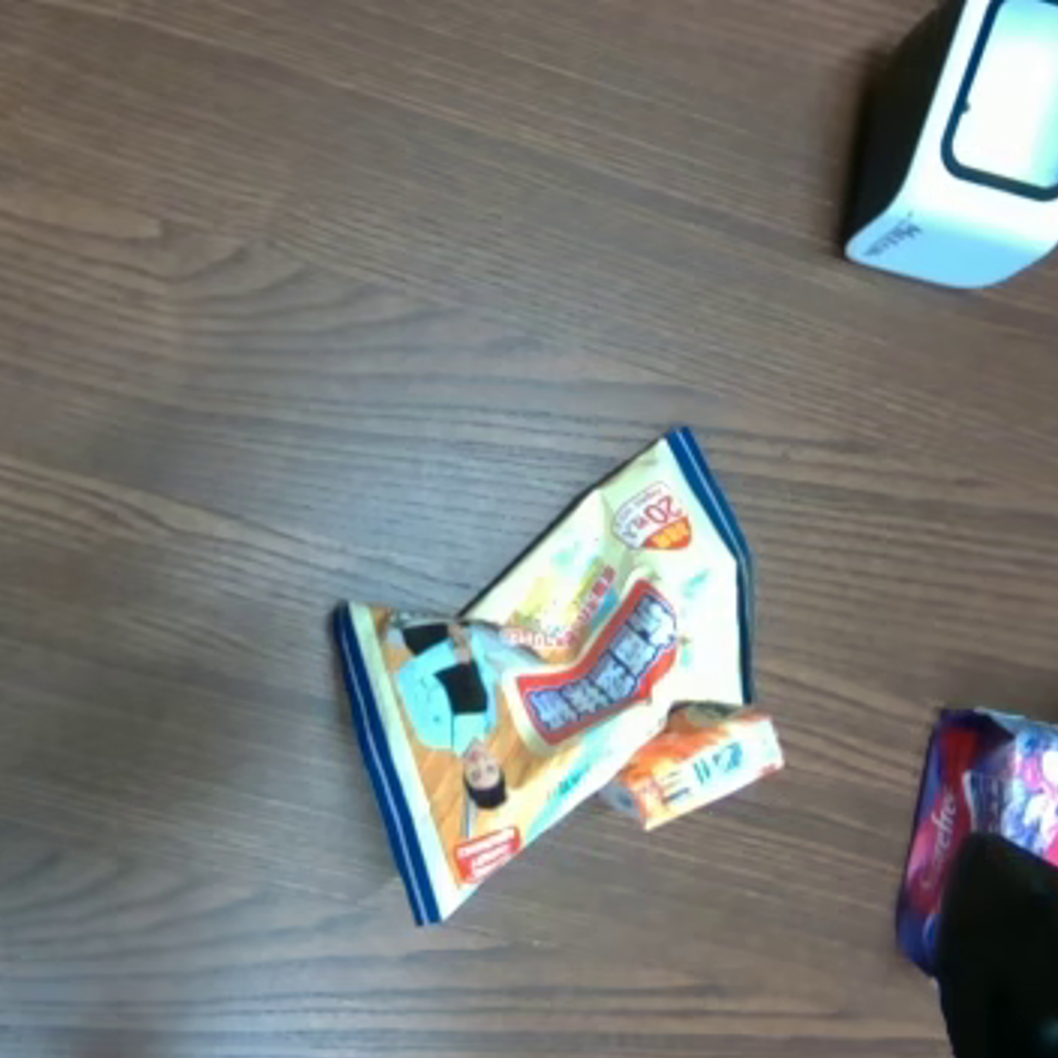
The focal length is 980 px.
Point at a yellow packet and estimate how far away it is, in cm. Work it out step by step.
Pixel: (509, 695)
Opposite edges: (370, 775), (750, 573)
Apparent size = √((750 − 370)² + (775 − 573)²) = 430 px
Actual size ≈ 19.8 cm
Distance = focal length × actual size ÷ apparent size = 980 × 19.8 ÷ 430 = 45.1 cm
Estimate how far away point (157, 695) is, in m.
0.440
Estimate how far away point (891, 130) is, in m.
0.481
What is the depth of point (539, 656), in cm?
43.9
